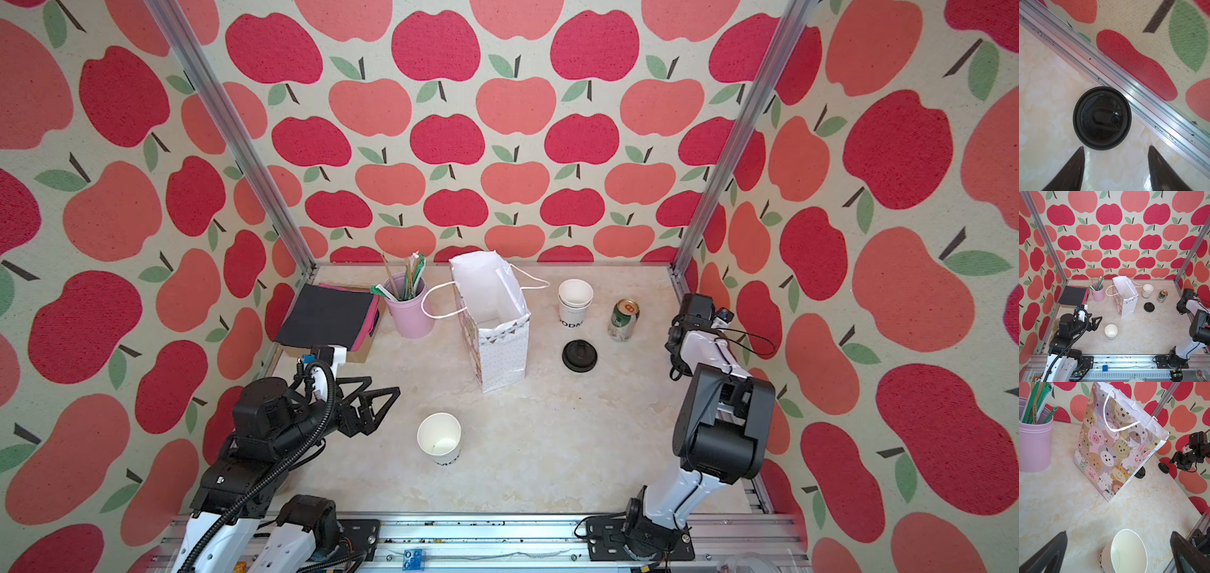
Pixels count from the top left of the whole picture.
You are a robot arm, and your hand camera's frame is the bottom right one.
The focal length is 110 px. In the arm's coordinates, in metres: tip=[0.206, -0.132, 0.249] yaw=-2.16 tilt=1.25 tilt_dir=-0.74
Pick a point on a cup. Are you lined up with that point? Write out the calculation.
Cup: at (1126, 550)
Where the gripper would land if lowered vertically: (1073, 566)
Offset right in the image: about 0.134 m
Offset up in the image: about 0.033 m
Image right, in the arm's axes = (cos(yaw), sin(yaw)) = (cos(-2.16), sin(-2.16)) = (-0.556, -0.831)
Image up, in the arm's axes = (-sin(yaw), cos(yaw)) = (0.831, -0.556)
Move = offset right * image right + offset up * image up = 0.134 * (-0.556, -0.831) + 0.033 * (0.831, -0.556) = (-0.047, -0.130) m
New position = tip + move = (0.206, -0.132) + (-0.047, -0.130) = (0.159, -0.262) m
Length of the move = sqrt((-0.047)^2 + (-0.130)^2) = 0.138 m
Lined up (within 0.02 m)? 0.138 >= 0.02, so no
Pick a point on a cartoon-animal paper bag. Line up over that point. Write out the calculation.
Cartoon-animal paper bag: at (1113, 448)
Where the gripper would land if lowered vertically: (1073, 566)
Offset right in the image: about 0.018 m
Offset up in the image: about 0.225 m
Image right, in the arm's axes = (cos(yaw), sin(yaw)) = (cos(-2.16), sin(-2.16)) = (-0.556, -0.831)
Image up, in the arm's axes = (-sin(yaw), cos(yaw)) = (0.831, -0.556)
Move = offset right * image right + offset up * image up = 0.018 * (-0.556, -0.831) + 0.225 * (0.831, -0.556) = (0.177, -0.140) m
New position = tip + move = (0.206, -0.132) + (0.177, -0.140) = (0.383, -0.272) m
Length of the move = sqrt(0.177^2 + (-0.140)^2) = 0.226 m
Already lined up (within 0.02 m)? 0.226 >= 0.02, so no
